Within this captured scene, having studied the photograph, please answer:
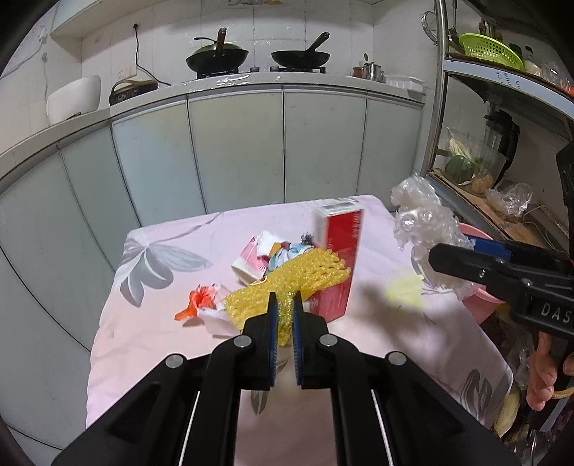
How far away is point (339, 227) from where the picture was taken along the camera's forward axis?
0.517ft

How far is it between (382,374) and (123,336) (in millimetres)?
297

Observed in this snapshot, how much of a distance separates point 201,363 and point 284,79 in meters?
0.964

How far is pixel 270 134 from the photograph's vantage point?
0.873 metres

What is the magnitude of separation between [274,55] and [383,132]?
2.324ft

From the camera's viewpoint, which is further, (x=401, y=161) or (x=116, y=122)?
(x=401, y=161)

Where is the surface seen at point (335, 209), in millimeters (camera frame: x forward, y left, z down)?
(151, -35, -24)

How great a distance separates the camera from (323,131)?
0.902 metres

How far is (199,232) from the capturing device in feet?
1.211

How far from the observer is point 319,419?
6.26 inches

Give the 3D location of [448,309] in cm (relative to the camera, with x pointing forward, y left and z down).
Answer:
(24.0, -23.1, 9.3)

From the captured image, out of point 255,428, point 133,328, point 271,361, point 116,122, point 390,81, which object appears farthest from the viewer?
point 390,81

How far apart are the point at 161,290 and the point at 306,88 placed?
0.909 m

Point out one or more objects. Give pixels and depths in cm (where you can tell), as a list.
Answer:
- crumpled pink-and-white carton [257,258]: 28.9 cm
- yellow net [287,283]
- orange-and-white wrapper [203,305]: 22.2 cm
- red box [344,233]: 16.2 cm
- tabletop [161,287]: 28.0 cm

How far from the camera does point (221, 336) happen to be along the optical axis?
23.1 centimetres

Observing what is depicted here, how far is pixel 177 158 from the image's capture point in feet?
2.776

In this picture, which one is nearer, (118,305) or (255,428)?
(255,428)

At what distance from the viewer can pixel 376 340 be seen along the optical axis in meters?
0.225
